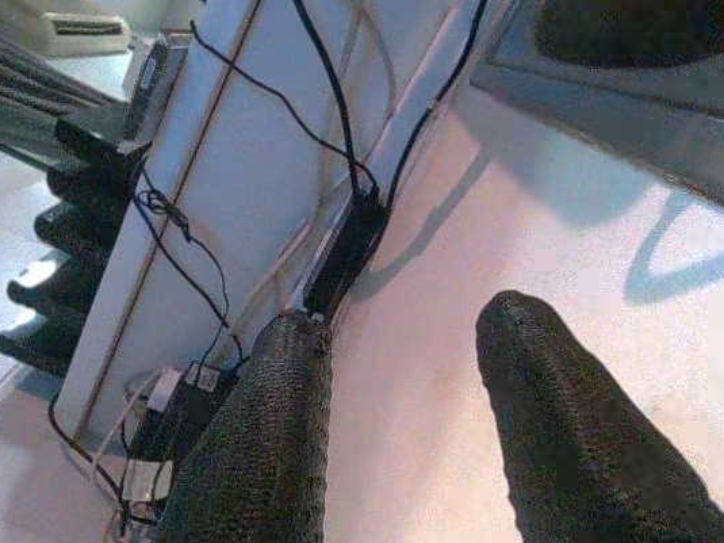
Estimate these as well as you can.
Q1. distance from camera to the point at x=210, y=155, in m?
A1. 0.558 meters

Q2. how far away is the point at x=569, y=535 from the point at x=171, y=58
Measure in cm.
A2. 52.0 centimeters

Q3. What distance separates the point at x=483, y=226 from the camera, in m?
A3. 0.313 meters

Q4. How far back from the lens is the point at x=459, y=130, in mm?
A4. 441 millimeters

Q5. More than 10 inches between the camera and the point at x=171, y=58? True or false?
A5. True

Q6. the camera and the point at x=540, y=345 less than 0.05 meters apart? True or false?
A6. False

